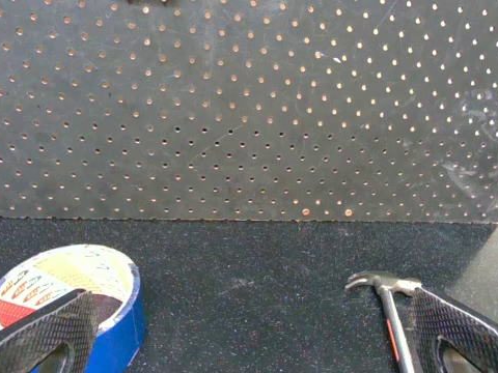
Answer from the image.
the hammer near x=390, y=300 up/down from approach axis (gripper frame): Down: 14.5 cm.
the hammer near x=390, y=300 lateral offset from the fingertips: Right: 11.3 cm.
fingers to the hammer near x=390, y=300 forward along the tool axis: 13.6 cm.
